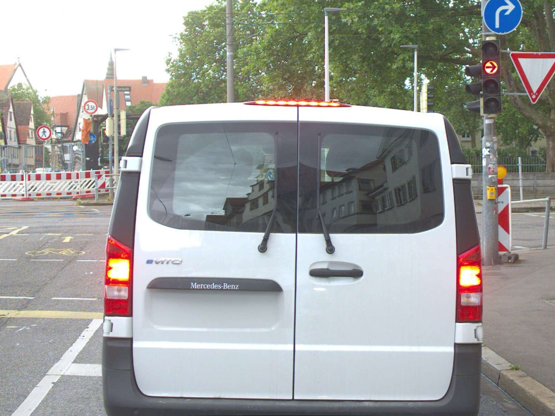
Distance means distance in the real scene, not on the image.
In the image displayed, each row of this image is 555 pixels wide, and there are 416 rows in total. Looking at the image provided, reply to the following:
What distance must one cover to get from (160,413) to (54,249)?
1505cm

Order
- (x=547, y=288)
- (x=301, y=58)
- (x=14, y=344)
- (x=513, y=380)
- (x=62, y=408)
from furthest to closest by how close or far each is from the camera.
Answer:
(x=301, y=58) → (x=547, y=288) → (x=14, y=344) → (x=513, y=380) → (x=62, y=408)

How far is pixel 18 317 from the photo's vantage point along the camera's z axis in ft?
39.2

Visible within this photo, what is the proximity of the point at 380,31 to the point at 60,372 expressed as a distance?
41175mm

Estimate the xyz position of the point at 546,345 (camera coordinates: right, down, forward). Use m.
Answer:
(2.27, 1.15, 10.01)

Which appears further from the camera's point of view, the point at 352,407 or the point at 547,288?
the point at 547,288

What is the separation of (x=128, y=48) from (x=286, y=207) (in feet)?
117

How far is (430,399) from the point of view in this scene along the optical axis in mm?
5508

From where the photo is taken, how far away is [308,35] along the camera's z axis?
158ft

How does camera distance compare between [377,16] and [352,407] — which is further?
[377,16]

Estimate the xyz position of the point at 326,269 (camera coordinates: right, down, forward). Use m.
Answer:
(0.22, 0.28, 5.44)

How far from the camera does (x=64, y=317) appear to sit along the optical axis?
1188 centimetres

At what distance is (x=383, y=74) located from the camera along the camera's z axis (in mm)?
52480

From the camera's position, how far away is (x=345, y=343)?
5440mm

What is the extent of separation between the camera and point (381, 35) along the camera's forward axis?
51.2 meters

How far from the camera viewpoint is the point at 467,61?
4929 centimetres

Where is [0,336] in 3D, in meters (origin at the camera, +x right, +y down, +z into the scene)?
(-2.50, 1.15, 10.74)

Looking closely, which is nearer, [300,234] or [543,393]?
[300,234]

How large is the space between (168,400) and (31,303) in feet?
25.9

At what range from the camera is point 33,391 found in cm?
824

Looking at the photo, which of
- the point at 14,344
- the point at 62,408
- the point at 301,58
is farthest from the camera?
the point at 301,58

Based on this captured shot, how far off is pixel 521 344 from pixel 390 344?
4.86 meters

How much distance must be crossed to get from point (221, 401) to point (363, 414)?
2.15 ft
